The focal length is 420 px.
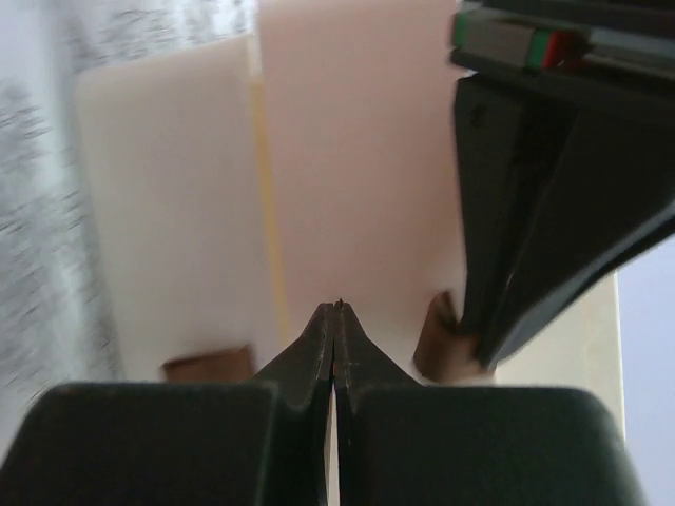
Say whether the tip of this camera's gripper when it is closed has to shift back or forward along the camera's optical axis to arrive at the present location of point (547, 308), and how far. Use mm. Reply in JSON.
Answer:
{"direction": "back", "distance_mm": 47}

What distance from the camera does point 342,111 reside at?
154 mm

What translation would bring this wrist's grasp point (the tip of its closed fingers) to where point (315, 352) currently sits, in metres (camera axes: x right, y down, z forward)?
(-0.004, 0.003, -0.054)

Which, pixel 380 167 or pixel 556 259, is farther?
pixel 380 167

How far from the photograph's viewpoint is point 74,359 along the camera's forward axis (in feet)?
0.526

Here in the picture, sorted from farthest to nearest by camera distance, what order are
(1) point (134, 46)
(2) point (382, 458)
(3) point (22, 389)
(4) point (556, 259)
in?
(1) point (134, 46) > (3) point (22, 389) > (4) point (556, 259) > (2) point (382, 458)

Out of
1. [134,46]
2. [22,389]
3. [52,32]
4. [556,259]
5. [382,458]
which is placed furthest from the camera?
[134,46]

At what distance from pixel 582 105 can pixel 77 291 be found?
0.180 meters

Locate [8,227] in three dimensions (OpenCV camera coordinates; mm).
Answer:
(-112, -10, 139)

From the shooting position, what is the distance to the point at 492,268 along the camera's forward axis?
0.349ft

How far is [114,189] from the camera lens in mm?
183

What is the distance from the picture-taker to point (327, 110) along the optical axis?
6.11 inches

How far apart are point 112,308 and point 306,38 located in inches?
5.53

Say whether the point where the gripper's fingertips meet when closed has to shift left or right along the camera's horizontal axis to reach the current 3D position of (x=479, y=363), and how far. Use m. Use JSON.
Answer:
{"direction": "right", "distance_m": 0.043}

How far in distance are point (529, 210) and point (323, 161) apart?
8.4 centimetres

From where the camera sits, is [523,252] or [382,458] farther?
[523,252]

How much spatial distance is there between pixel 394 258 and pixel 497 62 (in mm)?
78

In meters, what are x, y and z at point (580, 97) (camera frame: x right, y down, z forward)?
(0.044, -0.029, 0.075)

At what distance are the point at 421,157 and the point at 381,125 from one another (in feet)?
0.062

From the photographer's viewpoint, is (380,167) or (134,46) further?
(134,46)

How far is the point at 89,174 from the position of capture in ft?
0.585

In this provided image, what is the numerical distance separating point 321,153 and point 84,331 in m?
0.119

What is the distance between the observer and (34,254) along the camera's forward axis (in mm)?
148

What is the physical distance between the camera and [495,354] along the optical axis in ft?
0.379

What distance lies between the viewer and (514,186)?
9.4cm

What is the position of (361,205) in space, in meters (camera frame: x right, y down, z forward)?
(0.009, -0.020, 0.157)

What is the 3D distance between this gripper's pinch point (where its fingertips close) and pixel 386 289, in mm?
21
